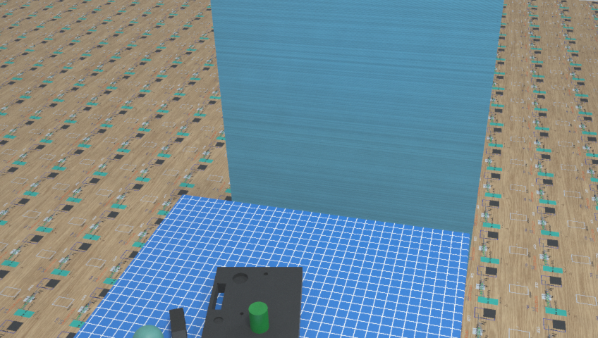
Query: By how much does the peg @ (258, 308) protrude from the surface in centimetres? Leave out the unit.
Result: 3.5
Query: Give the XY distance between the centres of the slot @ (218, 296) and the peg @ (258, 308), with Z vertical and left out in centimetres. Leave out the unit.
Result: 9.0
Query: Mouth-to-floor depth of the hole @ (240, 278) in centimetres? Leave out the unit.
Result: 0.6
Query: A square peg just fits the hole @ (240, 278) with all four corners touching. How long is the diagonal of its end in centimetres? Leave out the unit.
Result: 2.4
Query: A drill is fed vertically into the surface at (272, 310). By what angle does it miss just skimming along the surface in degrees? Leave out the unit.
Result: 90
